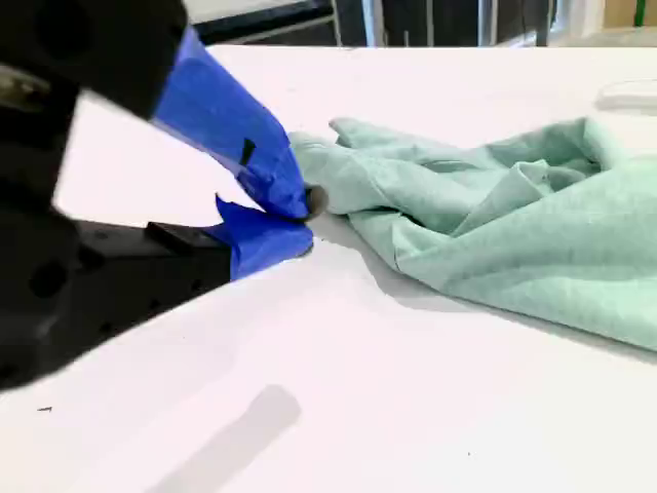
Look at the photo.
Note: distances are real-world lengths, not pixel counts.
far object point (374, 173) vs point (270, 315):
point (374, 173)
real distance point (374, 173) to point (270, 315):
9.4 centimetres
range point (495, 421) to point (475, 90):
41.4 centimetres
